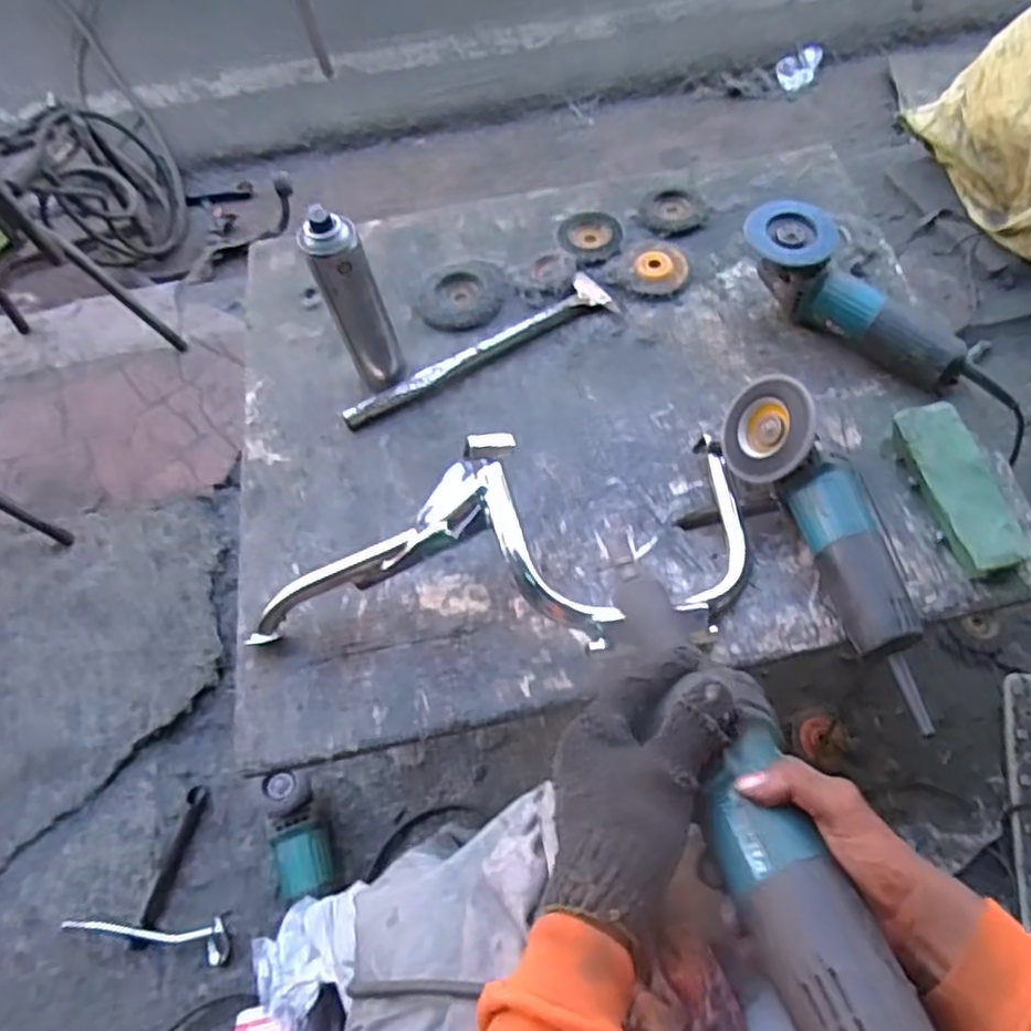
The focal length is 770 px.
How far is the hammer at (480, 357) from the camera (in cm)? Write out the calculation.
Edge pixels: (342, 413), (608, 293)
Real span across the view ≈ 32.2 cm
Span in the image = √((608 − 342)² + (413 − 293)²) = 292 px
Distance = focal length × real span / span in the image = 770 × 32.2 / 292 = 84.9 cm
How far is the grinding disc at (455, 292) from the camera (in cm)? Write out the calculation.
Edge pixels: (416, 296), (505, 296)
Real span across the view ≈ 10.3 cm
Span in the image = 505 − 416 = 89 px
Distance = focal length × real span / span in the image = 770 × 10.3 / 89 = 89.1 cm
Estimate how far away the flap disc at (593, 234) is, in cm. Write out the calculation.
Edge pixels: (556, 236), (623, 236)
Real span across the view ≈ 8.0 cm
Span in the image = 623 − 556 = 67 px
Distance = focal length × real span / span in the image = 770 × 8.0 / 67 = 91.9 cm
